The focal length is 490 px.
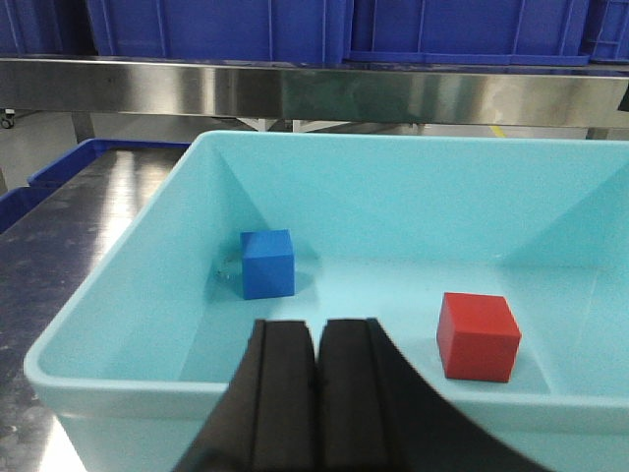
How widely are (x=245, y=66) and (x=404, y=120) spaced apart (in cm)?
19.0

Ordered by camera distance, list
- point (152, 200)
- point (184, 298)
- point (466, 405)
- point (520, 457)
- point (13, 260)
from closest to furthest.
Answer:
point (520, 457) < point (466, 405) < point (152, 200) < point (184, 298) < point (13, 260)

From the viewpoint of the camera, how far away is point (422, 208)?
36.6 centimetres

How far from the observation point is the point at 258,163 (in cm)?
35.6

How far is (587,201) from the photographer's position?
0.358m

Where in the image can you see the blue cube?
[267, 262]

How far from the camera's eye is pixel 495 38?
0.649m

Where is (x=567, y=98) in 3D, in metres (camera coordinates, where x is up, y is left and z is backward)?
(0.133, -0.281, -0.542)

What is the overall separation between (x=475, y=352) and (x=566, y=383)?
5.8 cm

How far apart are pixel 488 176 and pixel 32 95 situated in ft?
1.667

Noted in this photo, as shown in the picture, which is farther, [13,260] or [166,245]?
[13,260]

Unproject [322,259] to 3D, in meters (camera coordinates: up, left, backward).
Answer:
(-0.032, -0.007, -0.382)

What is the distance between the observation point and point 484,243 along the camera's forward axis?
375 mm

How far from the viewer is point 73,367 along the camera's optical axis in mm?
170

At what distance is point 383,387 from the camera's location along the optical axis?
83 mm

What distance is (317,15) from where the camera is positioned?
56.6 cm

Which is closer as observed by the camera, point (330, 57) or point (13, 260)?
point (13, 260)

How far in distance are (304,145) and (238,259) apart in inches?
4.13
